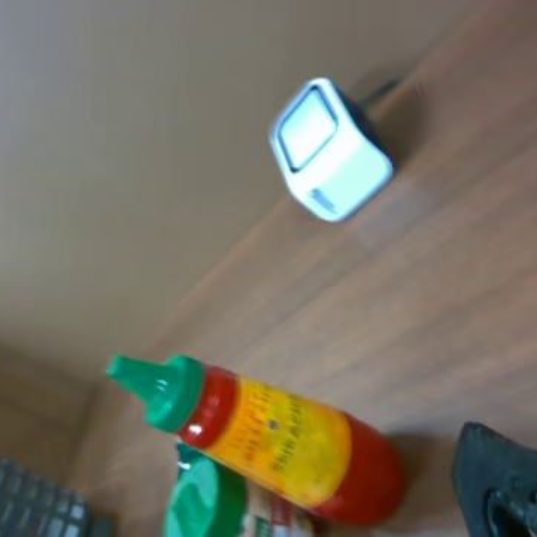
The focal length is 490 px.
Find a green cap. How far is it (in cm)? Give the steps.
Position in the image: (167, 385)
Edges: (155, 364), (155, 427)
Span in pixels = 427 - 364 = 63 px
Physical span ≈ 3.1 cm
Distance = focal length × physical span / span in pixels = 490 × 3.1 / 63 = 24.1 cm
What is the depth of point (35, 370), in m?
1.047
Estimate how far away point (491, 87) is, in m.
0.392
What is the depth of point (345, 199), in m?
0.477
